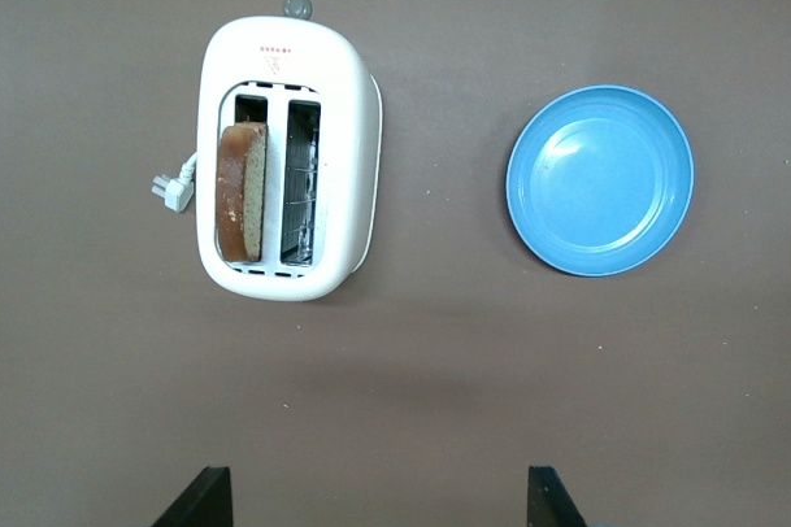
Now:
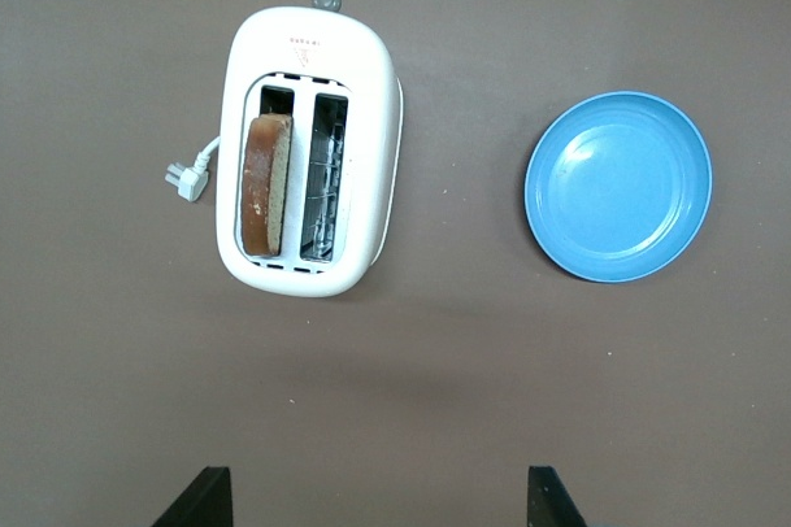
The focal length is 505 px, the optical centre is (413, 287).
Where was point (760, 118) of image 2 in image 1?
[740, 106]
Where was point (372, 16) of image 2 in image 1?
[348, 21]
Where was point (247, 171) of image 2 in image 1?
[220, 179]
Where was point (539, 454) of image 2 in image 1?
[537, 453]
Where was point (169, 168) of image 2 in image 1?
[155, 179]
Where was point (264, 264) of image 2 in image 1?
[245, 270]
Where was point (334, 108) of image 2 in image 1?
[313, 114]
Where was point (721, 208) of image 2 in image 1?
[705, 197]
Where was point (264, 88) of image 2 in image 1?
[238, 97]
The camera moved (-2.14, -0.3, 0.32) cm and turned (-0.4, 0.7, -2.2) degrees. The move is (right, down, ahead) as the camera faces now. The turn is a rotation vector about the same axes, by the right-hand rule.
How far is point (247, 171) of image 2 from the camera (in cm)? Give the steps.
In image 1: (220, 179)
Lens distortion: small
With the camera's turn undone = (220, 179) rotated by (0.4, -0.7, 2.2) degrees = (217, 167)
Disparity in x = 217 - 247 = -30 px
Pixels from centre = 217 - 413 = -196 px
Depth = (focal length * move right - pixels from centre * move ahead) / disparity = (505 * (-2.14) - (-196) * 0.32) / (-30) = (-1080.7 - (-62.72)) / (-30) = -1017.98 / (-30) = 33.9 cm
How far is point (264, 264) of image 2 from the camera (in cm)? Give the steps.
In image 1: (245, 270)
Lens distortion: small
With the camera's turn undone = (245, 270) rotated by (0.4, -0.7, 2.2) degrees = (239, 260)
Disparity in x = 239 - 264 = -25 px
Pixels from centre = 239 - 413 = -174 px
Depth = (focal length * move right - pixels from centre * move ahead) / disparity = (505 * (-2.14) - (-174) * 0.32) / (-25) = (-1080.7 - (-55.68)) / (-25) = -1025.02 / (-25) = 41.0 cm
